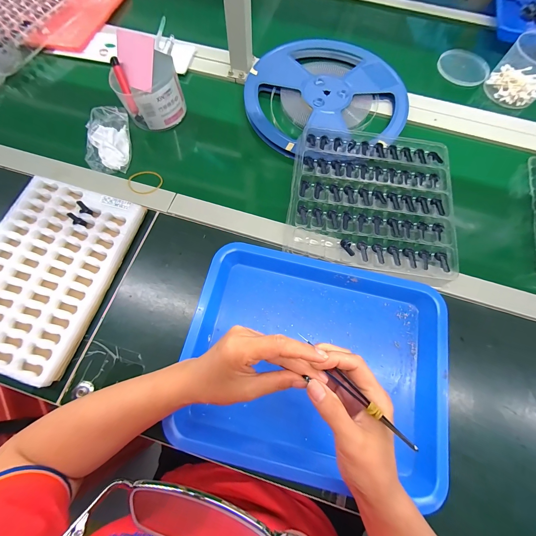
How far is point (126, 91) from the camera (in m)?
0.425
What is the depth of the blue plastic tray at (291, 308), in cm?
32.5
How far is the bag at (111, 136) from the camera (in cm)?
44.3
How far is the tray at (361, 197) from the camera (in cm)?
40.8
